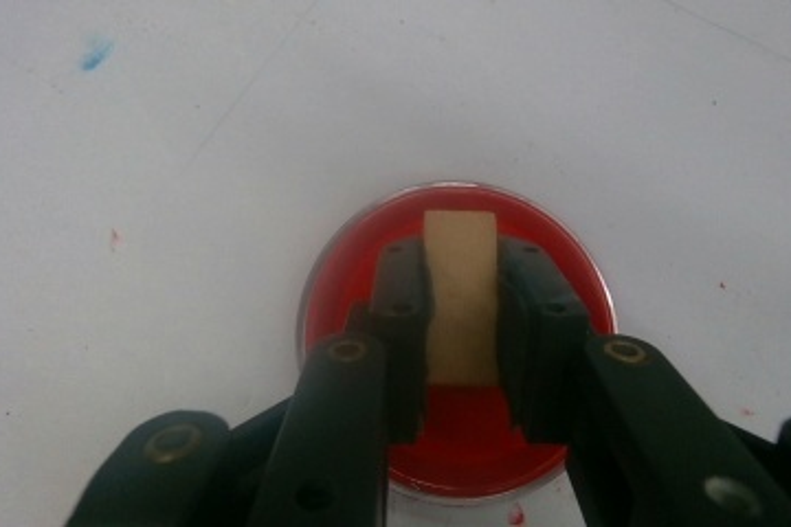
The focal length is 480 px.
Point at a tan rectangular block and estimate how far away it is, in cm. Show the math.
Location: (460, 297)
Opposite edges: (460, 211), (460, 385)
Size in the image = 385 − 211 = 174 px
Physical size ≈ 3.4 cm
Distance from the camera = focal length × physical size ÷ size in the image = 480 × 3.4 ÷ 174 = 9.4 cm
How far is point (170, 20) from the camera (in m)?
0.15
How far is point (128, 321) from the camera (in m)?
0.13
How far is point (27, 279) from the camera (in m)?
0.13
